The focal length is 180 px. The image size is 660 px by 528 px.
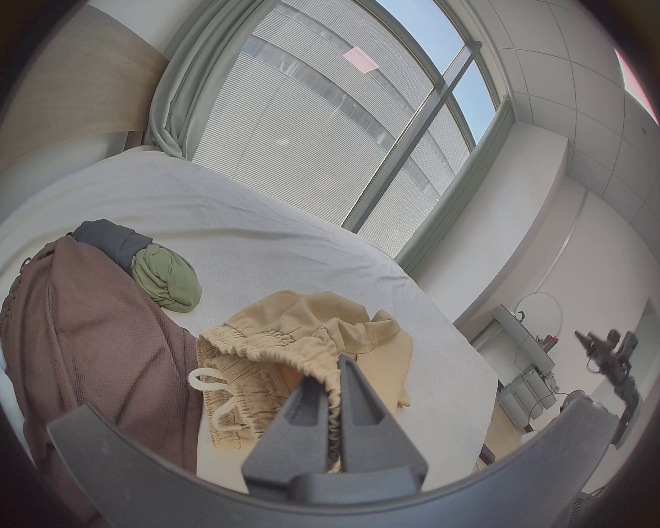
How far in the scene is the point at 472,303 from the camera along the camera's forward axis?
5.148 feet

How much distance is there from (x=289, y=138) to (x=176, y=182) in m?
0.808

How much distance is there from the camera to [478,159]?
141.8cm

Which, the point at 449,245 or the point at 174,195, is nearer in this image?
the point at 174,195

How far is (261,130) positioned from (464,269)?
7.410 feet

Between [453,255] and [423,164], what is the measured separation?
106.9cm

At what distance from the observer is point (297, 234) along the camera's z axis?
28.56 inches

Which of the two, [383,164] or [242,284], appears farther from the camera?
[383,164]

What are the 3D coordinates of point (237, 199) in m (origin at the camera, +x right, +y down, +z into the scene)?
(-0.392, -0.275, 0.686)

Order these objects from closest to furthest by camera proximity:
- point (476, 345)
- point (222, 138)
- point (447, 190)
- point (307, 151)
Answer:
1. point (222, 138)
2. point (307, 151)
3. point (447, 190)
4. point (476, 345)

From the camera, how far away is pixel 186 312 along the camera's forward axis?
0.733 ft

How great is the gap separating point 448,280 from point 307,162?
6.166ft

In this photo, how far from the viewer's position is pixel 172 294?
0.209 meters

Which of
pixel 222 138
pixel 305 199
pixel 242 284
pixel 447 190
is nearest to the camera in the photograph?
pixel 242 284

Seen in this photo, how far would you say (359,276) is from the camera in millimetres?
735

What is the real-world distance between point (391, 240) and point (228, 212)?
63.55 inches

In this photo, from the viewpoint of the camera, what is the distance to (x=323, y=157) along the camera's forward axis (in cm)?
118.4

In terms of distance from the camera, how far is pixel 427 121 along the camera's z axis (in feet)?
3.639

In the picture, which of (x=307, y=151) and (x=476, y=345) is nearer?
(x=307, y=151)

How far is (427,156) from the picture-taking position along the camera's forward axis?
1.369 m

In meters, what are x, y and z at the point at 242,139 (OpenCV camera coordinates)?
(-0.542, -0.780, 0.901)

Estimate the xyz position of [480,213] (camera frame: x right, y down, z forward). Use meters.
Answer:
(1.725, -0.574, 1.613)

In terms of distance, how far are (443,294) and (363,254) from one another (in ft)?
4.501
